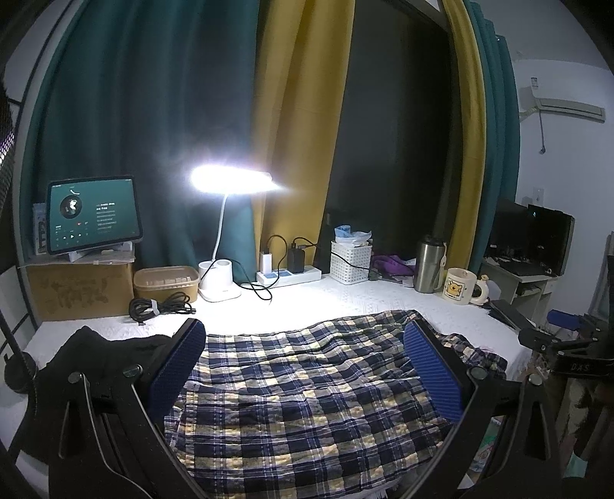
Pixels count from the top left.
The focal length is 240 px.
depth order pixel (160, 86) vs pixel (388, 430) - farther	pixel (160, 86)
3D dist pixel (160, 86) to pixel (314, 106) (inches)	15.9
pixel (314, 106) camera range (inches)	21.5
dist pixel (272, 60) to pixel (194, 381) (inches)	25.6
pixel (374, 272) observed depth (inches)	28.4
pixel (272, 60) rearward offset from pixel (194, 381) (inches)	5.6
